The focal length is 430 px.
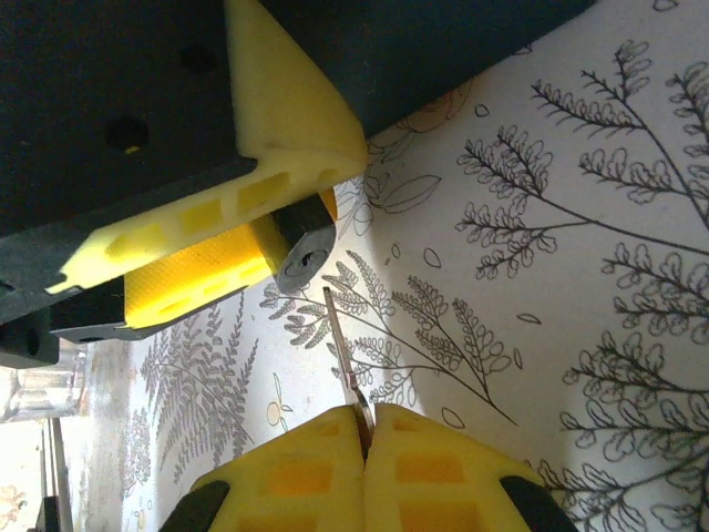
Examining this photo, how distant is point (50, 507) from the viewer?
41.1cm

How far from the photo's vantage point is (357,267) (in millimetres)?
128

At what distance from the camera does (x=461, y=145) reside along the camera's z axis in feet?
0.347

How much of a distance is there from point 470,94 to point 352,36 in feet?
0.108

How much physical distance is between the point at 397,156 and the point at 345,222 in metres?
0.027

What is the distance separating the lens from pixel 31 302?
69 mm

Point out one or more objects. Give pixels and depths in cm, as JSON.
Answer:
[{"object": "padlock", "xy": [302, 253], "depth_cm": 9.6}, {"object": "key", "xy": [345, 353], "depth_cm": 11.9}]

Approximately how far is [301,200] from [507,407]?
0.058 m

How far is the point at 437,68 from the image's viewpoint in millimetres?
103

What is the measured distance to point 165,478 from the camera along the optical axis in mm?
213

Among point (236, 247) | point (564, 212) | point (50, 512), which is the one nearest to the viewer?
point (564, 212)

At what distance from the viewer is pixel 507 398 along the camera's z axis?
3.30 inches

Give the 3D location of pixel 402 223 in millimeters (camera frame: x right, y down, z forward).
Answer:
(12, -11, 117)

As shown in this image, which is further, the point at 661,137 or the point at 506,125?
the point at 506,125

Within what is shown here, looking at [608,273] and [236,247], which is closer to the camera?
[608,273]

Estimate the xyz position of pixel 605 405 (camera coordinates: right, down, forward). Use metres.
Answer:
(0.041, 0.023, 0.070)

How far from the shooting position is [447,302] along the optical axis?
10.0cm

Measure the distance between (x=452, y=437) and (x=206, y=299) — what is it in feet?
0.248
